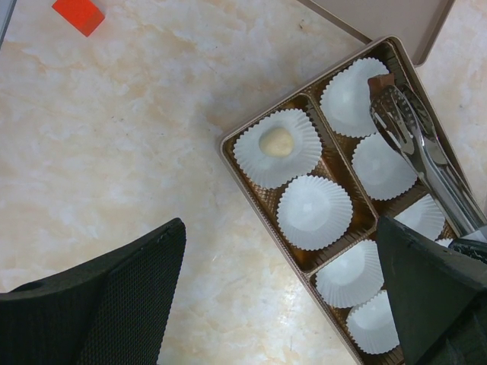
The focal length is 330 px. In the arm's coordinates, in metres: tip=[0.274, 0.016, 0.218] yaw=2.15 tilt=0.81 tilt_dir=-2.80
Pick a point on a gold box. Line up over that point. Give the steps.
Gold box: pixel (263, 196)
Spot straight below the gripper: (240, 189)
Offset right in the picture ≈ 0.025 m
Offset up in the picture ≈ -0.011 m
Picture right, in the arm's axes = (cos(yaw), sin(yaw)) = (cos(2.15), sin(2.15)) = (-0.547, 0.837)
Picture up, in the arm's axes = (-sin(yaw), cos(yaw)) = (-0.837, -0.547)
Move = offset right * picture right + offset up * picture up = 0.025 * (-0.547, 0.837) + (-0.011) * (-0.837, -0.547) = (-0.004, 0.027) m
Target = tip + move = (0.274, 0.016) + (-0.004, 0.027) = (0.270, 0.043) m
Distance to move = sqrt((-0.004)^2 + 0.027^2) = 0.027 m
Already lined up (within 0.02 m)? 0.027 >= 0.02, so no
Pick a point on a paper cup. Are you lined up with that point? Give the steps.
Paper cup: pixel (344, 99)
Spot straight below the gripper: (240, 189)
Offset right in the picture ≈ 0.111 m
Offset up in the picture ≈ 0.088 m
Picture right, in the arm's axes = (cos(yaw), sin(yaw)) = (cos(2.15), sin(2.15)) = (-0.547, 0.837)
Picture up, in the arm's axes = (-sin(yaw), cos(yaw)) = (-0.837, -0.547)
Move = offset right * picture right + offset up * picture up = 0.111 * (-0.547, 0.837) + 0.088 * (-0.837, -0.547) = (-0.134, 0.045) m
Target = tip + move = (0.274, 0.016) + (-0.134, 0.045) = (0.140, 0.061) m
Distance to move = sqrt((-0.134)^2 + 0.045^2) = 0.141 m
Lined up (within 0.02 m)? 0.141 >= 0.02, so no
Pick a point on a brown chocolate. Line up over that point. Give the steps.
Brown chocolate: pixel (381, 83)
Spot straight below the gripper: (240, 189)
Offset right in the picture ≈ 0.126 m
Offset up in the picture ≈ 0.096 m
Picture right, in the arm's axes = (cos(yaw), sin(yaw)) = (cos(2.15), sin(2.15)) = (-0.547, 0.837)
Picture up, in the arm's axes = (-sin(yaw), cos(yaw)) = (-0.837, -0.547)
Move = offset right * picture right + offset up * picture up = 0.126 * (-0.547, 0.837) + 0.096 * (-0.837, -0.547) = (-0.149, 0.053) m
Target = tip + move = (0.274, 0.016) + (-0.149, 0.053) = (0.125, 0.069) m
Distance to move = sqrt((-0.149)^2 + 0.053^2) = 0.158 m
Already lined up (within 0.02 m)? 0.158 >= 0.02, so no
